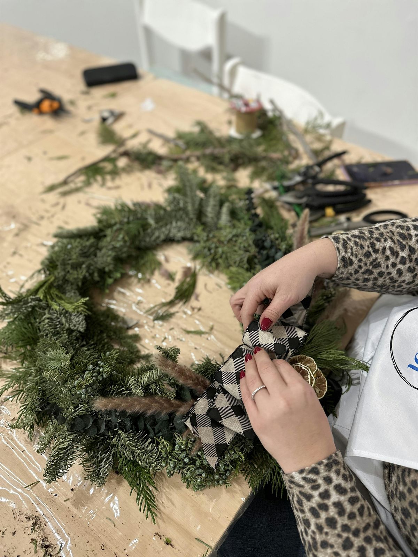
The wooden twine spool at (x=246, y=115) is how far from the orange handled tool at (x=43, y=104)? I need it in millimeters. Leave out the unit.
437
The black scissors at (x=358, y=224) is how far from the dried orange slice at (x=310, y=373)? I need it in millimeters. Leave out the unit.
323
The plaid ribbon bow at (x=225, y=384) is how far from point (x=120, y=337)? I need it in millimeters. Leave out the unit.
186
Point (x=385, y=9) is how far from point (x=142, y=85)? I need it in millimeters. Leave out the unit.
682
